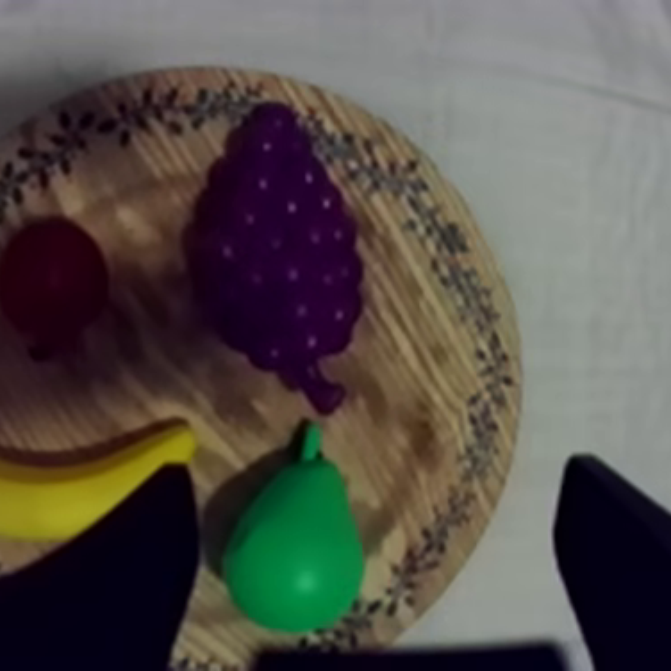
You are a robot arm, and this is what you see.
Relative to the camera, the pear sits at a depth of 11.5 inches.
For the pear, the width is 2.4 inches.
